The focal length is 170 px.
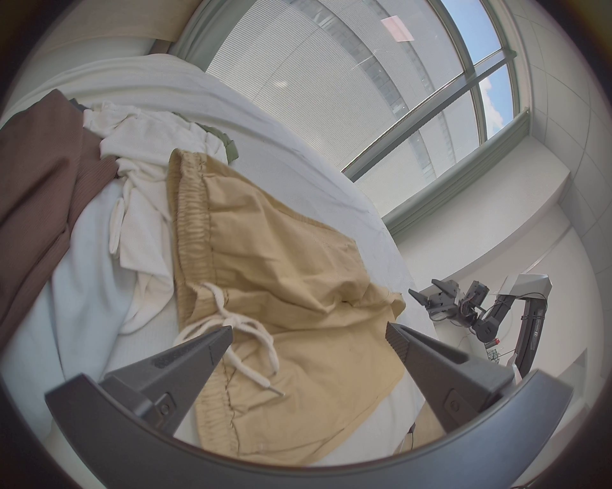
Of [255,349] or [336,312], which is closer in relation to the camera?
[255,349]

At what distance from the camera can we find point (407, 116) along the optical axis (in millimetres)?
1017

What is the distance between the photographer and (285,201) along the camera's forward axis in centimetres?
35.5

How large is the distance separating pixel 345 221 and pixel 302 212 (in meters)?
0.240

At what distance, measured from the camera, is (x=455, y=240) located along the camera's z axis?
1455 millimetres

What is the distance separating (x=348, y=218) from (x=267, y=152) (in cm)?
36.9

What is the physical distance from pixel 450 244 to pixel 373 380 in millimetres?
1976

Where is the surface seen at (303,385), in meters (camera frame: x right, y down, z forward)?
(-0.003, 0.168, 0.160)

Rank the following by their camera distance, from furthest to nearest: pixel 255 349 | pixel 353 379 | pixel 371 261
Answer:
pixel 371 261
pixel 353 379
pixel 255 349

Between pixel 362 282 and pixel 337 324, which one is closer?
pixel 337 324

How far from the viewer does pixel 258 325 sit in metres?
0.150

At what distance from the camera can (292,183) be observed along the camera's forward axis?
436 mm

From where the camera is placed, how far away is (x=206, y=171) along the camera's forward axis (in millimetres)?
158

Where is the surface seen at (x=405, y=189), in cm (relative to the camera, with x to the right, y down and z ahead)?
(105.6, -58.5, 153.3)

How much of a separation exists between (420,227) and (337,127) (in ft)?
4.982

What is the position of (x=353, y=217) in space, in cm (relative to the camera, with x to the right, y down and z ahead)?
(19.5, -11.2, 66.4)

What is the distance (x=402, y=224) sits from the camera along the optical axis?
179.1cm

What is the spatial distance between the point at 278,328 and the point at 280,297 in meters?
0.045

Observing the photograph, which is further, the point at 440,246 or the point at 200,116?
the point at 440,246

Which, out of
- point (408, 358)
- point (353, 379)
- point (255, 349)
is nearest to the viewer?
point (408, 358)

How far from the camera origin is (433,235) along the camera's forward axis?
1.655 m

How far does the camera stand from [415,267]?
1.737 metres

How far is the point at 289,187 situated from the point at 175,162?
0.304 m
